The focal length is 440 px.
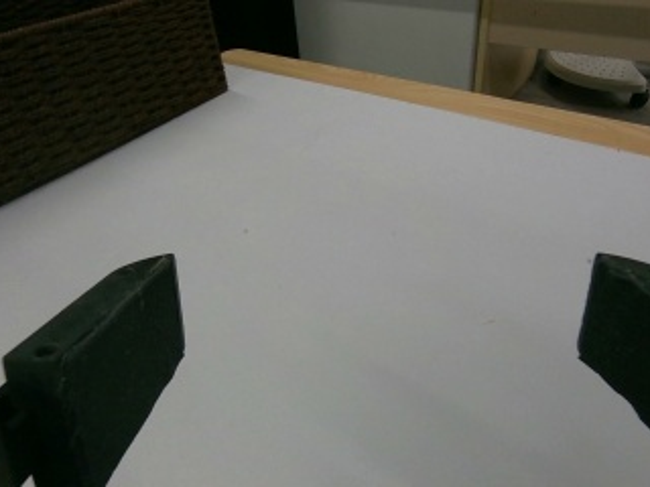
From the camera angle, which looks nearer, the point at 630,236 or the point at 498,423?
the point at 498,423

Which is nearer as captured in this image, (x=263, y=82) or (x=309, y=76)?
(x=263, y=82)

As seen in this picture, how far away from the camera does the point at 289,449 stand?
8.07 inches

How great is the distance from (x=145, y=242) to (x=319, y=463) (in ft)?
0.712

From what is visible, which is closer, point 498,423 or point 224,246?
point 498,423

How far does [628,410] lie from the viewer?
0.646ft

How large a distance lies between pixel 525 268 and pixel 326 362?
13.7 centimetres

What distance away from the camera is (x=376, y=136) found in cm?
41.7

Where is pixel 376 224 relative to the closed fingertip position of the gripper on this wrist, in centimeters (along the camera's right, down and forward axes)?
(2.5, -2.0, 20.9)

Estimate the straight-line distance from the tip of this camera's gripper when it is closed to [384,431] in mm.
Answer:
125

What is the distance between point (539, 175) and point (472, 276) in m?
0.128

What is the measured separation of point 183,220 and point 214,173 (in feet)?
0.223

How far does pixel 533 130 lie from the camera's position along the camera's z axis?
391 mm

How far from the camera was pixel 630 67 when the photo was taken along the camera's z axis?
61.12 inches

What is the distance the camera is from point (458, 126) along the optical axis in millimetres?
414

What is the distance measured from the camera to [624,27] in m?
1.129

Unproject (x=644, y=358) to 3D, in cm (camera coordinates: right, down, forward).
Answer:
(5.7, 2.0, 7.6)

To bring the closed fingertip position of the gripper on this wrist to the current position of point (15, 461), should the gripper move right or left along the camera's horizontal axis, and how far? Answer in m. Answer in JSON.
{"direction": "left", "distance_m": 0.054}

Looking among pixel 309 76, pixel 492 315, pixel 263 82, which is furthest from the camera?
pixel 309 76

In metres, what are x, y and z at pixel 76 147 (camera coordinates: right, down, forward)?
(-0.237, -0.092, 0.427)

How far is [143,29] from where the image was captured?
0.439 metres

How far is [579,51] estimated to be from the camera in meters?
1.228

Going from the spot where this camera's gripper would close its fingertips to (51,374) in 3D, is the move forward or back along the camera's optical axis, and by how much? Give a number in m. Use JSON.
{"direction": "back", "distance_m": 0.053}

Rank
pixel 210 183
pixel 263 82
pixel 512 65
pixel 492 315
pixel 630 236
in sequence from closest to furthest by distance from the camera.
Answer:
1. pixel 492 315
2. pixel 630 236
3. pixel 210 183
4. pixel 263 82
5. pixel 512 65

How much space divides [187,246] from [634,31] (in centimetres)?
132.9

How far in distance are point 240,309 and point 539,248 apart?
0.195 m

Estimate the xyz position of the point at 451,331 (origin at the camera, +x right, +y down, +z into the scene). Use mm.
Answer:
(70, 49, 243)
